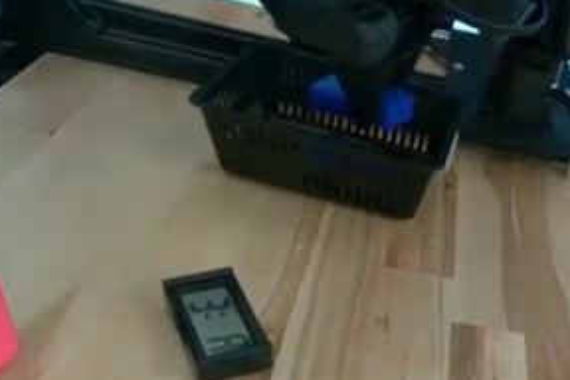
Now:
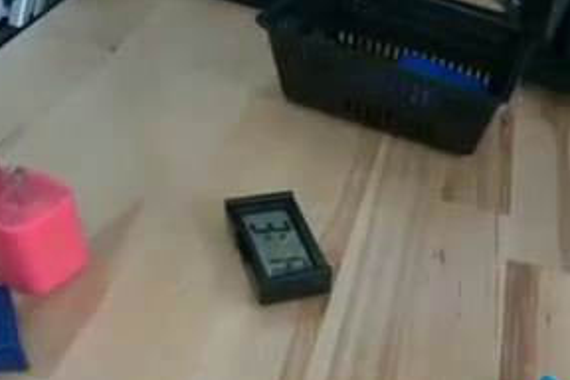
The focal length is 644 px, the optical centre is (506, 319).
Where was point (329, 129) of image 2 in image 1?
[272, 201]
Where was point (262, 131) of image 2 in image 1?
[203, 207]
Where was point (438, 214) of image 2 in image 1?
[381, 281]
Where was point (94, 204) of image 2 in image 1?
[27, 292]
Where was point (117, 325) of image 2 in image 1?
out of view
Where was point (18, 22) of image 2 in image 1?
out of view
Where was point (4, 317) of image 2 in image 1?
out of view
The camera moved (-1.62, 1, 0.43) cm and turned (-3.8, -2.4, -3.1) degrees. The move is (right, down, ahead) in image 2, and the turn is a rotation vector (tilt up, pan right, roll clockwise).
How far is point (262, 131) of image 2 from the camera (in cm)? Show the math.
Same point in image 1: (203, 207)
Lens distortion: small
With the camera's turn undone = (203, 207) rotated by (3.8, 2.4, 3.1) degrees = (239, 149)
Parallax in x = 239 − 262 = -23 px
Pixels from centre = 239 − 506 = -267 px
Depth = (focal length × move right − pixels from centre × move ahead) ÷ parallax = (644 × (-1.62) − (-267) × 0.43) ÷ (-23) = (-1043.28 − (-114.81)) ÷ (-23) = -928.47 ÷ (-23) = 40.4 cm
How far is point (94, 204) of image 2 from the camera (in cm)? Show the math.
Same point in image 1: (27, 292)
Lens distortion: too large to triangulate
Depth by eye ≈ 31.9 cm
